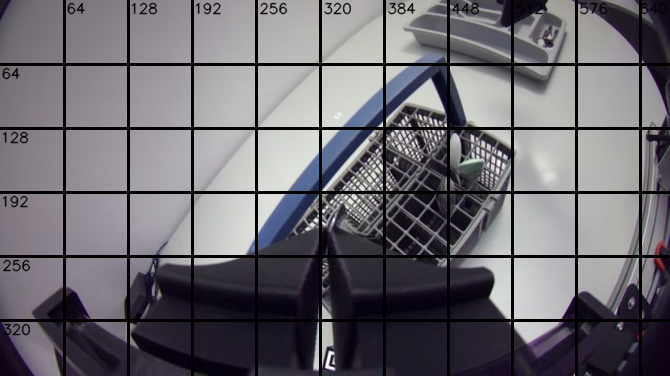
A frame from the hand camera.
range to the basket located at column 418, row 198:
20.0 centimetres
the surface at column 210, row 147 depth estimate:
67.5 centimetres
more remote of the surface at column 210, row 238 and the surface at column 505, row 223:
The surface at column 210, row 238
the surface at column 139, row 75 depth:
45.6 centimetres
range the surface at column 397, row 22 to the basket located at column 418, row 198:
66.9 centimetres
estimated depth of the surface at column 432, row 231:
17.7 centimetres
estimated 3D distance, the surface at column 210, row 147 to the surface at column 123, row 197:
35.4 centimetres
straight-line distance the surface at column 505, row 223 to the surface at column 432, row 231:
15.0 centimetres
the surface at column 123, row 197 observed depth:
56.3 centimetres
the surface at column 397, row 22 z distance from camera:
62.4 centimetres
